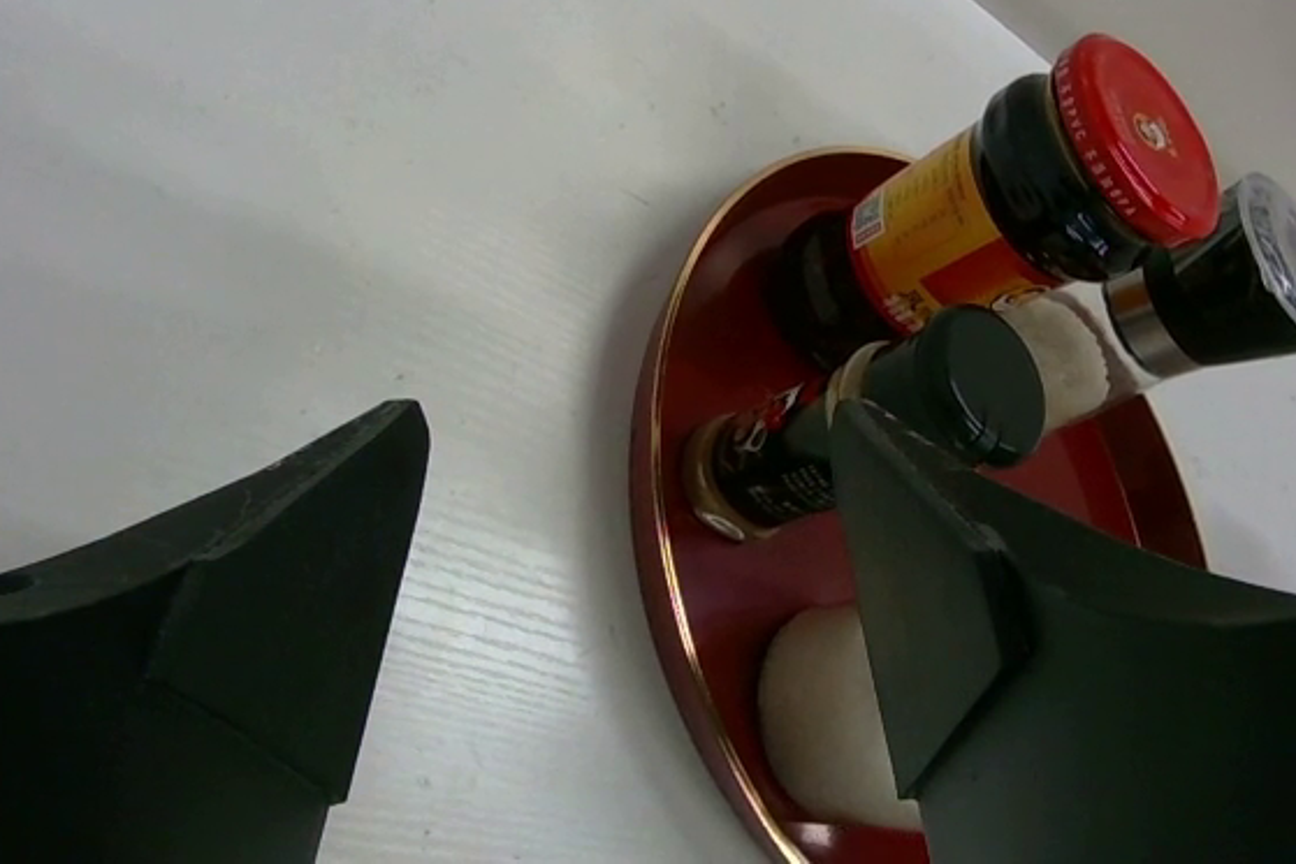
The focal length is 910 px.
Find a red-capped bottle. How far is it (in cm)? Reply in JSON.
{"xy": [1083, 167], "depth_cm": 23.8}
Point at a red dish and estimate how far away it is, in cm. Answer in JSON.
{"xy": [719, 596], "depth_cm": 27.7}
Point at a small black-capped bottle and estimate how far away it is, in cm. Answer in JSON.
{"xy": [960, 383], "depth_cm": 20.7}
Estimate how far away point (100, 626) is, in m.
0.06
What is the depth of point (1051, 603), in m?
0.07
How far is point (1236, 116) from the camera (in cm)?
62.3
